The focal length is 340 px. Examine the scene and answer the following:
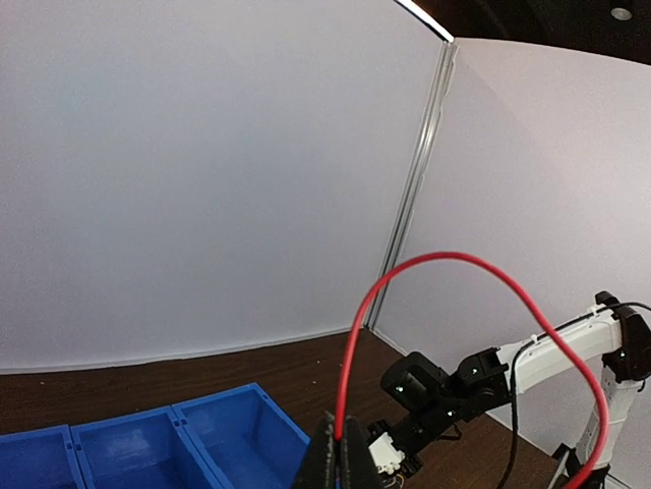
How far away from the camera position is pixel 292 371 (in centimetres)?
76.5

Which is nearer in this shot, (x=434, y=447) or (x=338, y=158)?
(x=434, y=447)

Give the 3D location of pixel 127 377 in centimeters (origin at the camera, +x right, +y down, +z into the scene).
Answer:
(-41.4, 24.5, 57.2)

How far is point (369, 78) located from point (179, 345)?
2.559 feet

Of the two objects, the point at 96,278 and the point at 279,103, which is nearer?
the point at 96,278

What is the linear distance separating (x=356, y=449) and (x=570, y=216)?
0.822 meters

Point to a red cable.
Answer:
(448, 257)

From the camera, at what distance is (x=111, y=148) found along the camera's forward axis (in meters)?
0.485

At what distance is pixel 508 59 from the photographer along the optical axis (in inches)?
29.84

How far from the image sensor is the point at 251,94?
0.610 metres

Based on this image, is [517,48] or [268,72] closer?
[268,72]

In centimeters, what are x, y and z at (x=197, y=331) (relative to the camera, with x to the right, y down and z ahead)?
(-31.1, 17.4, 72.7)

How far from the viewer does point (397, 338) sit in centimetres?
105.3

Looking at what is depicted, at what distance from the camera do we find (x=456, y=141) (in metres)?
0.899

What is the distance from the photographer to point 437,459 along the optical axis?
0.576 metres

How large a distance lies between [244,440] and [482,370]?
0.410 metres

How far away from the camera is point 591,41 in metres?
2.136

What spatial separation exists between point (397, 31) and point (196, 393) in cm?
97.8
